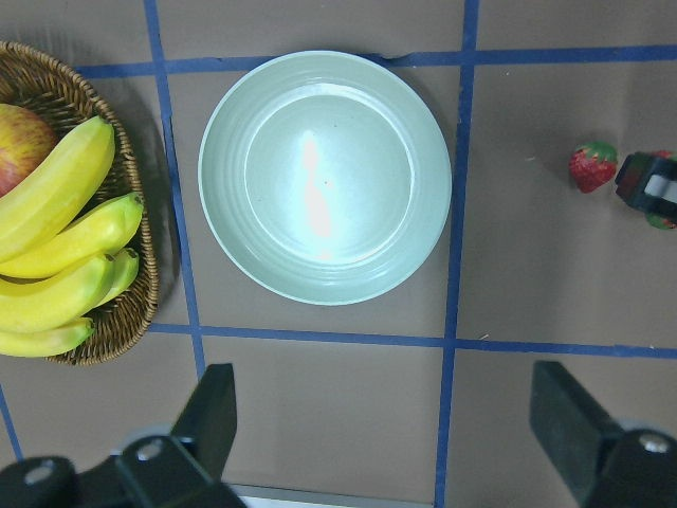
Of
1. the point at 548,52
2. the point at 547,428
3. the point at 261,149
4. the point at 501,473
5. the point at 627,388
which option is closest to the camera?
the point at 547,428

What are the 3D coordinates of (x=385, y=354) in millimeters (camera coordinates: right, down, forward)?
(35, 93, 453)

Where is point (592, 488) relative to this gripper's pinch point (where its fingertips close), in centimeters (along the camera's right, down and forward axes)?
(3.0, 0.1, -7.6)

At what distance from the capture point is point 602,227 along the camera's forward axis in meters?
0.386

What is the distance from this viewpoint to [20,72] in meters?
0.388

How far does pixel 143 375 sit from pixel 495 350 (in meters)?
0.345

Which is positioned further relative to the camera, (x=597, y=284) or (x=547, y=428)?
(x=597, y=284)

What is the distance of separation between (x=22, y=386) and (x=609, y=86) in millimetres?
623

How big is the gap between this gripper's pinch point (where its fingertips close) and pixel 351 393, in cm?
32.9

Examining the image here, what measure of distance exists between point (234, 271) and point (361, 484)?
0.851 ft

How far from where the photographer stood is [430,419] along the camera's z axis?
472 mm

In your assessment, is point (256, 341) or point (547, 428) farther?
point (256, 341)

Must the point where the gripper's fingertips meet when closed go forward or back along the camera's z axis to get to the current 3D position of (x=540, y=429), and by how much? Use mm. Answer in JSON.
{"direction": "back", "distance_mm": 21}

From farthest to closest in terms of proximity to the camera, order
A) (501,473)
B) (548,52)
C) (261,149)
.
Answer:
(501,473), (261,149), (548,52)

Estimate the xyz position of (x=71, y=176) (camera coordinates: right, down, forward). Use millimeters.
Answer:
(-199, -55, 356)

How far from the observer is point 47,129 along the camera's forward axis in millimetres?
385

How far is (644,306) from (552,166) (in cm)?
14.3

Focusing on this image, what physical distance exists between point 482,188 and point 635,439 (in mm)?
305

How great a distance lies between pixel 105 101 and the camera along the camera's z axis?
37.5cm

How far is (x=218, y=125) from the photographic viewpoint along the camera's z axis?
0.379 metres

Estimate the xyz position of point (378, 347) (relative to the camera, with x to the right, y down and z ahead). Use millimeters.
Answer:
(29, 87, 452)

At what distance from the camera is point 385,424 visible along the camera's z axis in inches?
18.92

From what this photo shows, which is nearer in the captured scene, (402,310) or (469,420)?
(402,310)

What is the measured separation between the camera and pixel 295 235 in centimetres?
41.6

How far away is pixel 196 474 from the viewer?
8.8 cm

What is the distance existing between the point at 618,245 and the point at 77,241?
421 mm

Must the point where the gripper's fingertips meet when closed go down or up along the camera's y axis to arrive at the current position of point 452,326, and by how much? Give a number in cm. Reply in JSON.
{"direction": "down", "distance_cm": 2.6}
